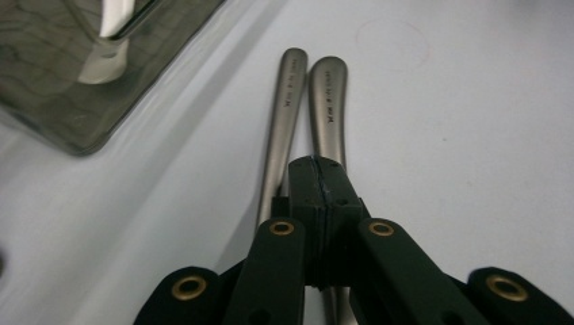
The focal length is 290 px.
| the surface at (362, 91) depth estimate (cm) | 14.2 |
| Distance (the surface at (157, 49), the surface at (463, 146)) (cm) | 14.3 |
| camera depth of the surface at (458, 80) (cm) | 14.6 |
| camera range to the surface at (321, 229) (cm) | 7.8 |
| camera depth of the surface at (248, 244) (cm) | 10.9 |
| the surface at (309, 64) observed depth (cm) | 14.8 |
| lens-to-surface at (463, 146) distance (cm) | 13.0 |
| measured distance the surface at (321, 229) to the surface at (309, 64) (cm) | 9.8 |
